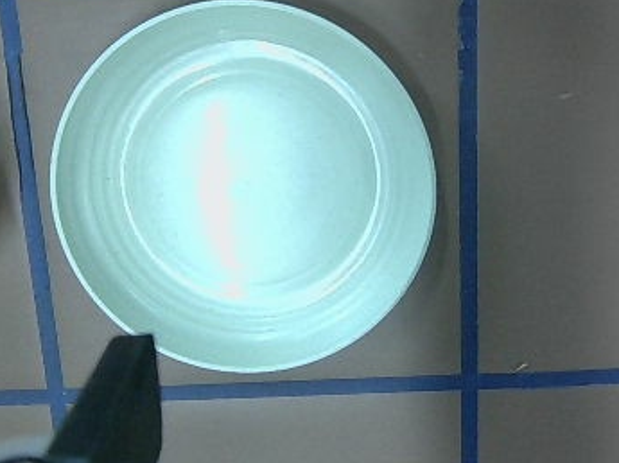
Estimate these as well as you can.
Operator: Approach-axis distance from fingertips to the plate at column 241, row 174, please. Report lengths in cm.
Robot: About 28.4 cm, forward only.
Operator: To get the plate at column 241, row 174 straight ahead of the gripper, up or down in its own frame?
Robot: You'd move down.
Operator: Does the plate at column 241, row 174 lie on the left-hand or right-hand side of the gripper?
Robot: Easy: left.
